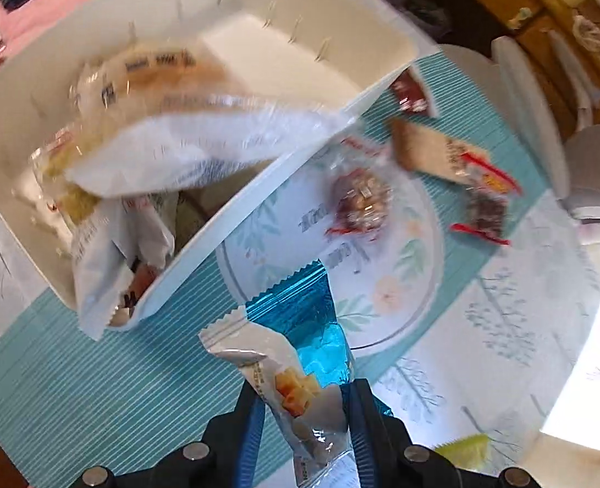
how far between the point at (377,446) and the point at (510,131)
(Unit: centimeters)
44 cm

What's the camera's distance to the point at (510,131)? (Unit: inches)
14 in

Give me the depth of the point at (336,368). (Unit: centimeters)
12 cm

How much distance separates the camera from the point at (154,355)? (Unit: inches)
8 in

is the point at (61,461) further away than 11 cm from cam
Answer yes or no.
yes

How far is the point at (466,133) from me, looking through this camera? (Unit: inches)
13 in

